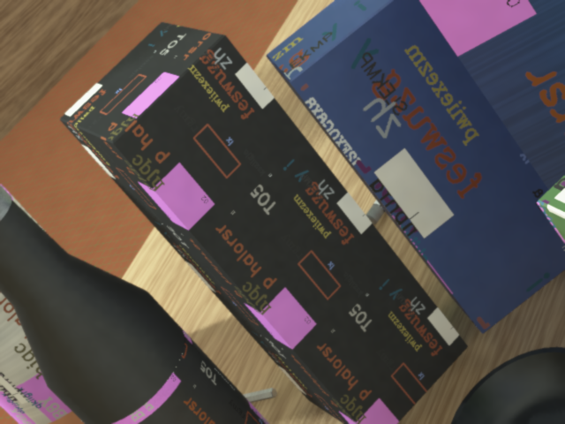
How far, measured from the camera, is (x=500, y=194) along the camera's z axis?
25.54 inches

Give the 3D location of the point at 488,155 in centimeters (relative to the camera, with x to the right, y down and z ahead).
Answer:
(9.6, -2.6, 63.9)

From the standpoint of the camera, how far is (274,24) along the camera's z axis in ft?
12.205

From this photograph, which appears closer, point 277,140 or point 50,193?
point 277,140

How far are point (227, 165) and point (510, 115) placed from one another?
5.32 inches

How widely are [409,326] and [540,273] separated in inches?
2.82

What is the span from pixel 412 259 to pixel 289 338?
0.506 ft

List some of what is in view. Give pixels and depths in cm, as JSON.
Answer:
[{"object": "box", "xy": [265, 224], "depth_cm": 61.0}]

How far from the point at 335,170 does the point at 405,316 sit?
0.246m

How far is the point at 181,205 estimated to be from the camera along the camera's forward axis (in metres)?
0.589

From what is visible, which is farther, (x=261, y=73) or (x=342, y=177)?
(x=261, y=73)

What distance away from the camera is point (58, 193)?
3761 millimetres

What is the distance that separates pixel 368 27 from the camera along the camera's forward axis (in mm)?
599

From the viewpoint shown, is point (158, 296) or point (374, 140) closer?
point (374, 140)

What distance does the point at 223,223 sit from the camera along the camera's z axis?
23.62 inches

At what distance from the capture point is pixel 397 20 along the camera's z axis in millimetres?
601

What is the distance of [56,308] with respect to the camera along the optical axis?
0.572 meters

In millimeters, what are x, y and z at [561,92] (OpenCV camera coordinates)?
(103, -44, 511)
